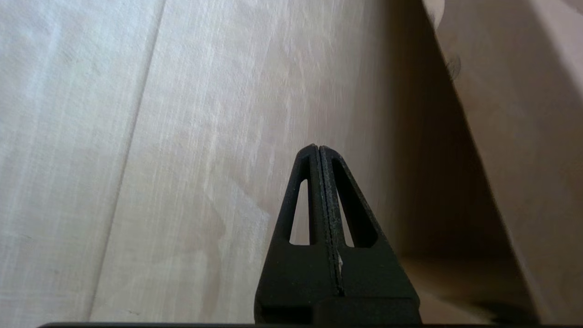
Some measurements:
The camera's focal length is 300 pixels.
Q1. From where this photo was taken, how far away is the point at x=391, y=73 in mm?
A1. Roughly 284 millimeters.

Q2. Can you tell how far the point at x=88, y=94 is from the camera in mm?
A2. Roughly 170 millimeters.

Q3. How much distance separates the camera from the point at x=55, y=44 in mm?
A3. Roughly 162 millimeters.

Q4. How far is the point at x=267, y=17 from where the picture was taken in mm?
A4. Roughly 227 millimeters.

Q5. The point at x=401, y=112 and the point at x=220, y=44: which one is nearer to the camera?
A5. The point at x=220, y=44.

